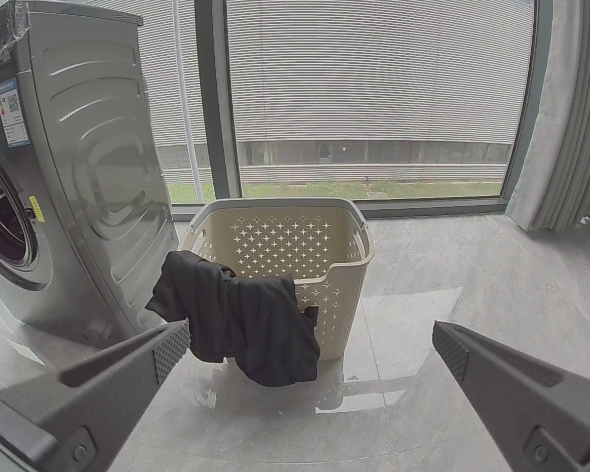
the point at [269, 430] z-depth = 21.0 inches.
dist the point at [269, 430] to the point at [195, 262] = 16.4 inches.
the point at [195, 262] depth value = 18.0 inches.
more distant: the point at [213, 288] or the point at [316, 425] = The point at [316, 425].
distance the point at [459, 30] to the point at [360, 227] = 40.7 inches.
farther one between the point at [459, 30] and the point at [360, 227] = The point at [459, 30].
